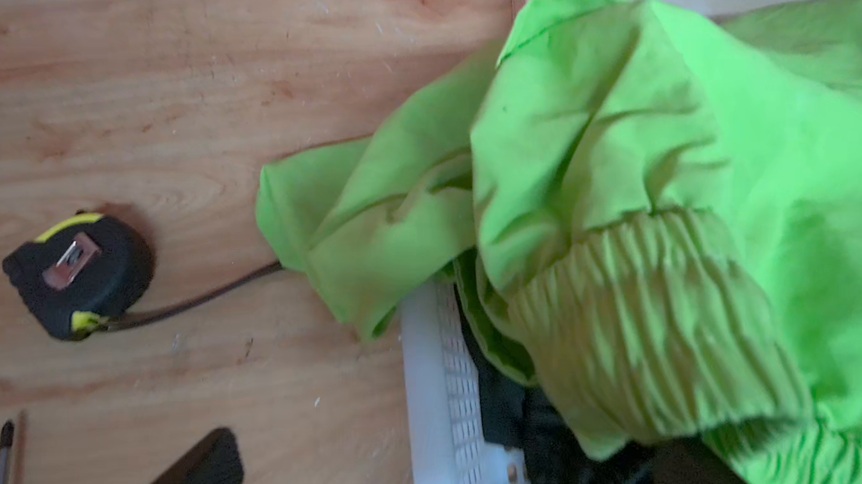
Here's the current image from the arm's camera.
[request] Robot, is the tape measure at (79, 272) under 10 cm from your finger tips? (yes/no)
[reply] No.
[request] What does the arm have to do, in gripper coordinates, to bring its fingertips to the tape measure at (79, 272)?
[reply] Left: 23.4 cm, down: 7.3 cm and forward: 16.6 cm.
